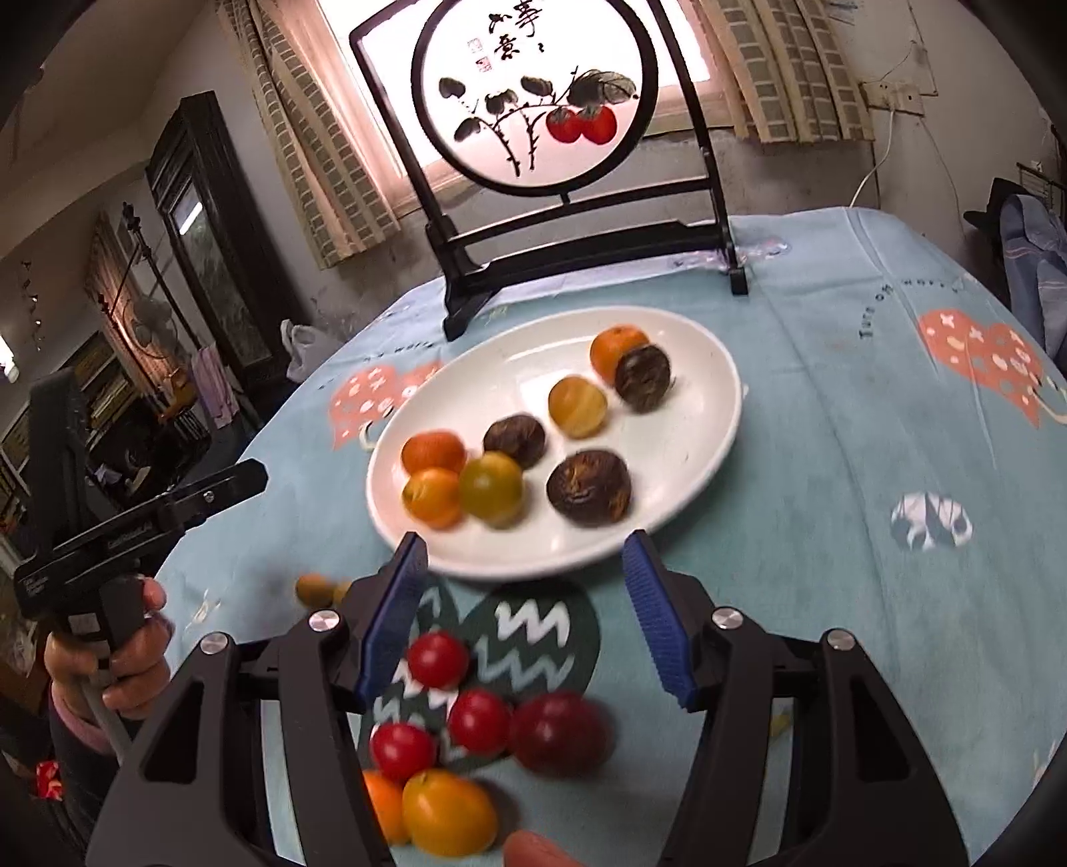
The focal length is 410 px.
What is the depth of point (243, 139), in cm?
97.3
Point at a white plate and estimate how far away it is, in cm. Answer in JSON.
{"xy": [672, 449], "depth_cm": 22.9}
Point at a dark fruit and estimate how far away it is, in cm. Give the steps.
Position in the image: (587, 489)
Endpoints: (546, 487), (631, 487)
Apparent size = 631 - 546 = 85 px
Real size ~ 4.4 cm
Depth = focal length * real size / apparent size = 410 * 4.4 / 85 = 21.2 cm
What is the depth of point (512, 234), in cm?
107.9
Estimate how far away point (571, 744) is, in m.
0.114
